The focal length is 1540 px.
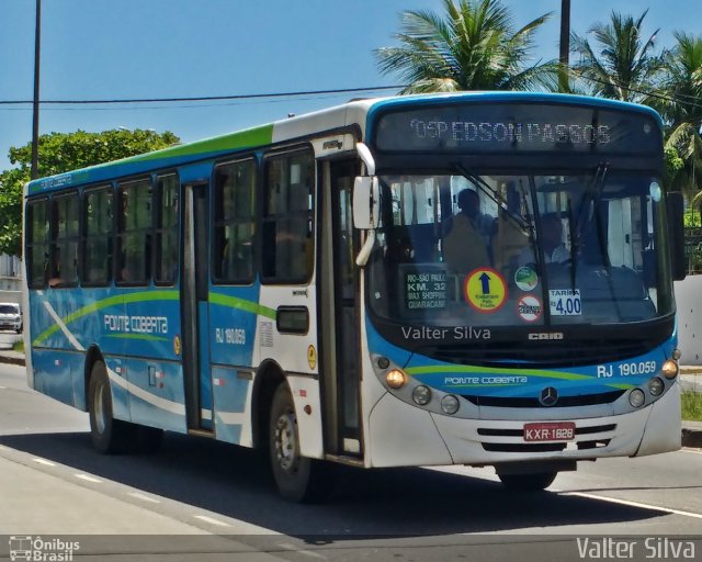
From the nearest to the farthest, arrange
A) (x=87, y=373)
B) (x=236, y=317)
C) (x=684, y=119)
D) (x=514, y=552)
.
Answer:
(x=514, y=552), (x=236, y=317), (x=87, y=373), (x=684, y=119)

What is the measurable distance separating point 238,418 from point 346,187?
255cm

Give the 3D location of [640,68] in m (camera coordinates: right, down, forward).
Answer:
(7.86, -5.77, 41.75)

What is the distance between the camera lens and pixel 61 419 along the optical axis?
21031 mm

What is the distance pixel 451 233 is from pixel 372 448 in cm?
158

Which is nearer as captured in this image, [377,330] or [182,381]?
[377,330]

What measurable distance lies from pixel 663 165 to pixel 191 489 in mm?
4887

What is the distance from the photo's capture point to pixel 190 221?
557 inches

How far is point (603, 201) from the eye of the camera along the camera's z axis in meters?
11.0

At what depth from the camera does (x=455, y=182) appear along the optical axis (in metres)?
10.8

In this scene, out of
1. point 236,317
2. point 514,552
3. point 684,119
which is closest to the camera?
point 514,552

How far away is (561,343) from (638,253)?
0.96 meters

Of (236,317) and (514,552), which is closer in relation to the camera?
(514,552)

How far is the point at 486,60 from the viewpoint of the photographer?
30359 millimetres

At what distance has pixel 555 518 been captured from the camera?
10945mm

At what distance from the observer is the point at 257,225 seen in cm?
1254

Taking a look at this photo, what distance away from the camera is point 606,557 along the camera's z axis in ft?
30.1

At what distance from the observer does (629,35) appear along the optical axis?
136 ft

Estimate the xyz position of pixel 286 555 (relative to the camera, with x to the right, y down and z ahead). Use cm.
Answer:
(-40, 171, 954)

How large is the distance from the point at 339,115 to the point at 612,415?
290cm

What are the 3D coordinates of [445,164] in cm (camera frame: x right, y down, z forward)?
(66, -82, 1076)

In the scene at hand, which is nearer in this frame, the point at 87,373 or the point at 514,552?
the point at 514,552

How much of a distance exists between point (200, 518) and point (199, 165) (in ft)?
12.6
